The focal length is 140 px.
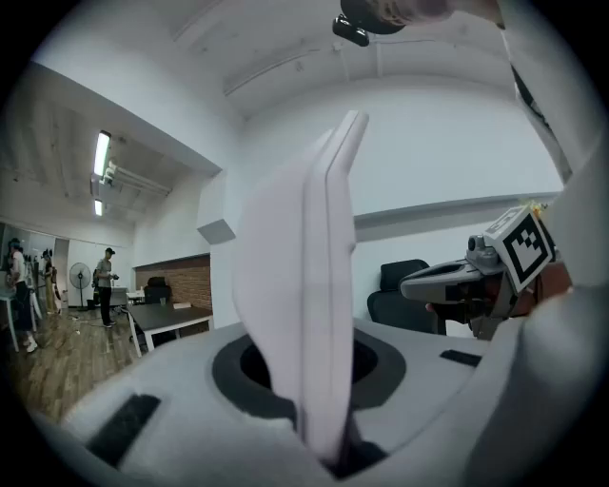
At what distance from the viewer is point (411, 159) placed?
30.67 inches

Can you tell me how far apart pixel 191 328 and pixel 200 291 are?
0.695 m

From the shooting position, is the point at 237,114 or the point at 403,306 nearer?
the point at 403,306

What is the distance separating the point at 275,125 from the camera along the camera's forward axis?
128.2cm

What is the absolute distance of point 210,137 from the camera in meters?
1.021

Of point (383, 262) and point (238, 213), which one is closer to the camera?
point (383, 262)

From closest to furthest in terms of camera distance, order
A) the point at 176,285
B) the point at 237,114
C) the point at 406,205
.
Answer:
the point at 406,205, the point at 237,114, the point at 176,285

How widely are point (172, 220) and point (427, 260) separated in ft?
10.618

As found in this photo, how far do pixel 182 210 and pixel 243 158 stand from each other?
52.42 inches

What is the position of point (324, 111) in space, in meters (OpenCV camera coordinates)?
(0.205, -1.256, 1.090)

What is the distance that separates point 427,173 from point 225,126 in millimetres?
1917

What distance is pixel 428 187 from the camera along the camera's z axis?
72.2cm

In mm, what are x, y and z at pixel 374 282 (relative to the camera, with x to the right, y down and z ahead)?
(494, 287, 921)

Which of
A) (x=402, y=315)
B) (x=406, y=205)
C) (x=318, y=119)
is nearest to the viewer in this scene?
(x=402, y=315)

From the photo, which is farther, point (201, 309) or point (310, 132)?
point (201, 309)

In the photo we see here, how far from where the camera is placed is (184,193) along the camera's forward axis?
1.841m

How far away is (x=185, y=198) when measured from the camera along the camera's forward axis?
5.889 feet

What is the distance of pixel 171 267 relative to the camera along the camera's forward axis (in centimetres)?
194.5

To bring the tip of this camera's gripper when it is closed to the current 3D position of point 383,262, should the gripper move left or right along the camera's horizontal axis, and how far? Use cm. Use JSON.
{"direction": "right", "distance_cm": 54.5}

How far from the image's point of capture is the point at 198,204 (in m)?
1.606

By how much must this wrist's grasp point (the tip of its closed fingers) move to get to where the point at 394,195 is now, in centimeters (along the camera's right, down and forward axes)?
(57.1, -35.1, 69.3)

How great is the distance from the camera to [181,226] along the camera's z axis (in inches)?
67.47

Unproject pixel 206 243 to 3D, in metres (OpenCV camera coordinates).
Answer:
(-1.091, 0.022, 1.425)

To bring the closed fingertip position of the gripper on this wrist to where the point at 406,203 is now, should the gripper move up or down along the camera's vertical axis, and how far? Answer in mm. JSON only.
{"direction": "up", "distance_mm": 298}

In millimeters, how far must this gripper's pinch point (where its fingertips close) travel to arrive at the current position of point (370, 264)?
965

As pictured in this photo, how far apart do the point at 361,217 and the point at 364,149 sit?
0.526 m

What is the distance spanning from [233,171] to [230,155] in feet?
0.868
